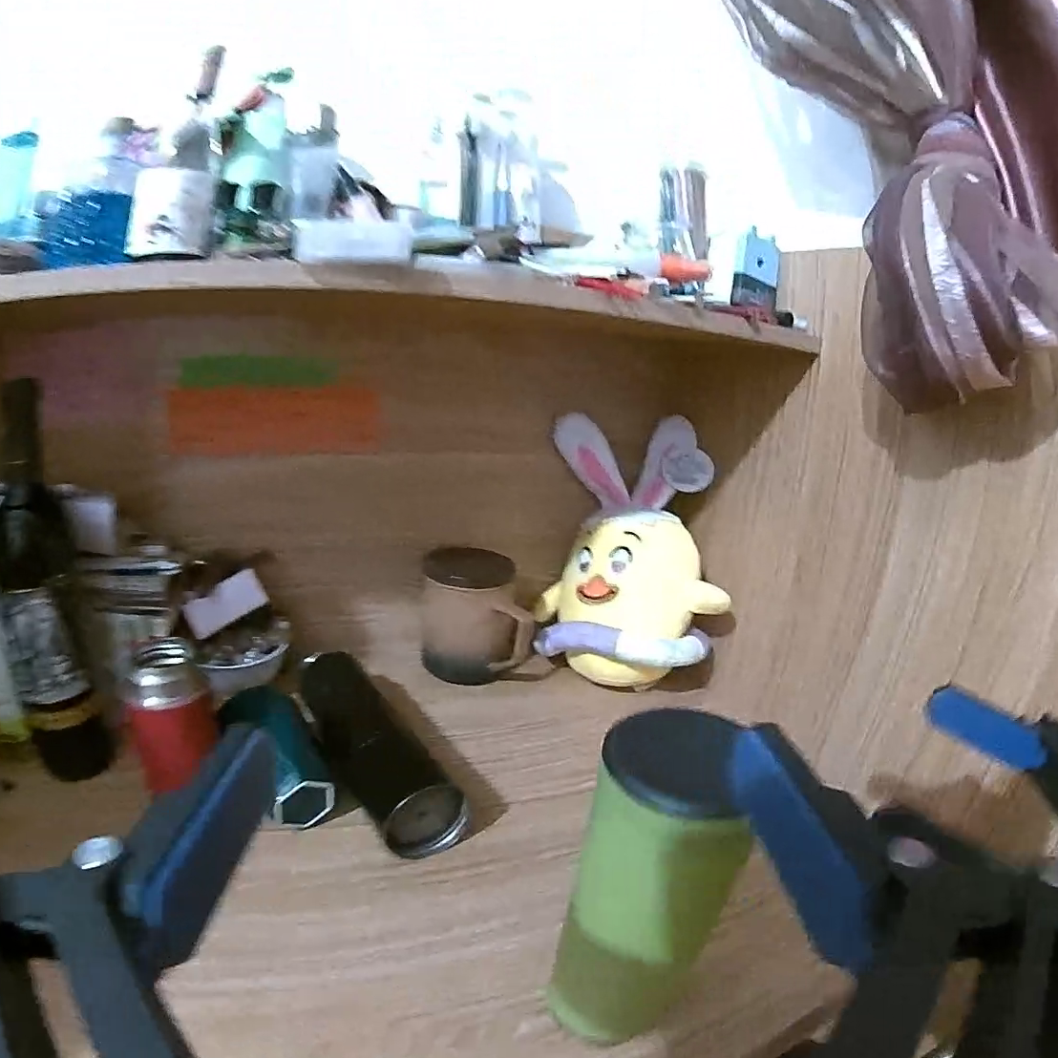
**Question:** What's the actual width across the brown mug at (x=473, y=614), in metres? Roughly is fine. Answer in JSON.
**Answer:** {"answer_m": 0.11}

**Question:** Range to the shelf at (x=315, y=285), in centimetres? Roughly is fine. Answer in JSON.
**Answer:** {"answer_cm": 29}

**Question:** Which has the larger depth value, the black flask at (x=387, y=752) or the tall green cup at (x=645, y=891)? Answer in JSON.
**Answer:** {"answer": "black flask"}

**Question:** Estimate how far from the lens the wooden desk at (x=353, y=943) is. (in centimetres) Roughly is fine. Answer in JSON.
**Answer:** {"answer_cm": 28}

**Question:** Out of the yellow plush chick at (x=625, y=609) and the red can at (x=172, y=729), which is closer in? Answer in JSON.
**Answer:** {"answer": "red can"}

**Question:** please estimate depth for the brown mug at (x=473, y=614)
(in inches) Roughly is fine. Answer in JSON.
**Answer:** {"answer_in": 21}

